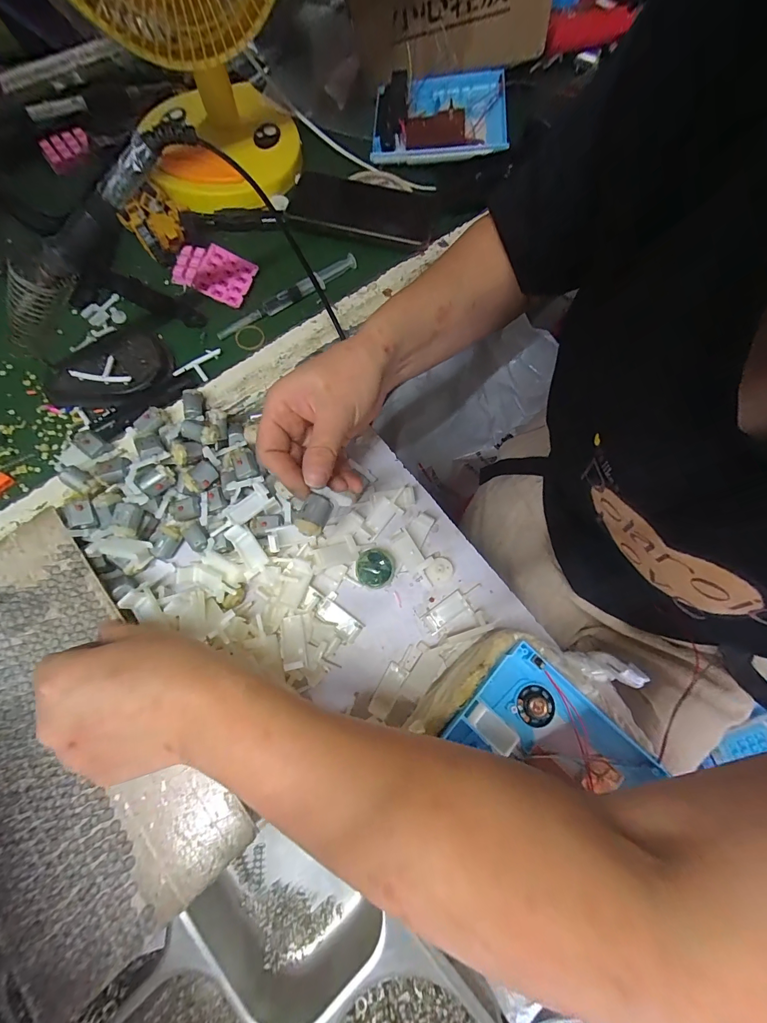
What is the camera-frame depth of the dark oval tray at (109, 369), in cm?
36.6
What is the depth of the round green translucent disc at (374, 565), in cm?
33.2
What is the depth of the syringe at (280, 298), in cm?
40.4
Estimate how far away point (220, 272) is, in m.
0.40
